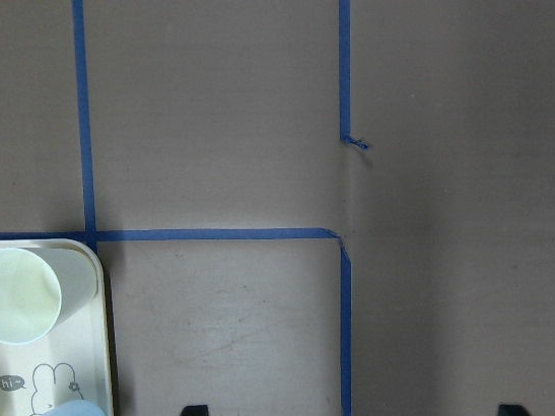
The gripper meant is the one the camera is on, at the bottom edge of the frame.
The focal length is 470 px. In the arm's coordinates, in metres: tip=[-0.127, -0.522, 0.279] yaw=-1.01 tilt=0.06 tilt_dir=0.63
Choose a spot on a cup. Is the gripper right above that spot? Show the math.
Cup: pixel (42, 284)
Spot straight below the gripper: (338, 288)
Offset right in the picture ≈ -0.284 m
Offset up in the picture ≈ 0.009 m
Picture right, in the arm's axes = (cos(yaw), sin(yaw)) = (cos(-1.01), sin(-1.01)) = (0.532, -0.847)
Picture up, in the arm's axes = (-sin(yaw), cos(yaw)) = (0.847, 0.532)
Move = offset right × picture right + offset up × picture up = -0.284 × (0.532, -0.847) + 0.009 × (0.847, 0.532) = (-0.143, 0.245) m
New position = tip + move = (-0.127, -0.522) + (-0.143, 0.245) = (-0.270, -0.277) m
Distance to move = √((-0.143)² + 0.245²) = 0.284 m
Lined up (within 0.02 m)? 0.284 ≥ 0.02, so no
